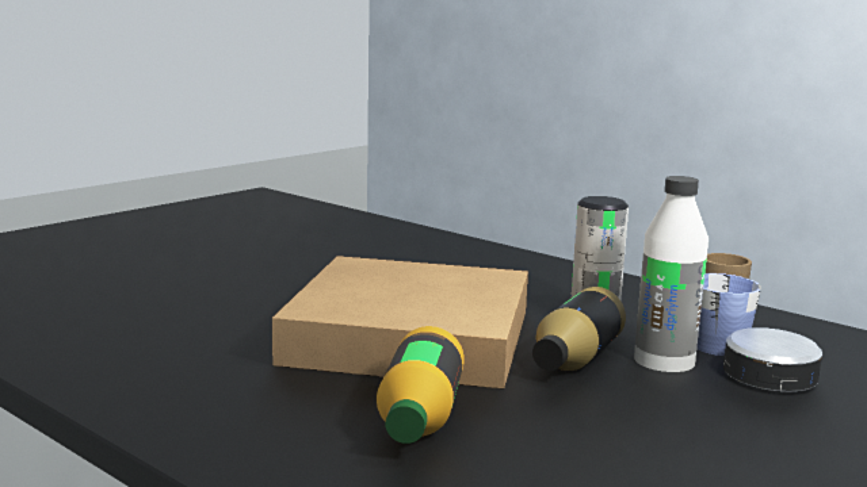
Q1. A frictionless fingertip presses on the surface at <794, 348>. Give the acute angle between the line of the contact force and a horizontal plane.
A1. 90 degrees.

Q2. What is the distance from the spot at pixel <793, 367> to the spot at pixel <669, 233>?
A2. 6.3 inches.

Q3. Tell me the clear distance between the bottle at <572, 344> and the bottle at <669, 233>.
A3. 0.7 inches.

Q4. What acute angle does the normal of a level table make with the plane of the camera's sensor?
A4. 15 degrees.

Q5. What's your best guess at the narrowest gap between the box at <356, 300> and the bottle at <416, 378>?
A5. 0.6 inches.

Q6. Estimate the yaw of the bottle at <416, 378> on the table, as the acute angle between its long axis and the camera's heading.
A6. 7 degrees.

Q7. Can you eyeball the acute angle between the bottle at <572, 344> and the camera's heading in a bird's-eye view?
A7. 29 degrees.

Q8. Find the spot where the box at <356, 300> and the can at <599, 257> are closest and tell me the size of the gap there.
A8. 1.9 inches.

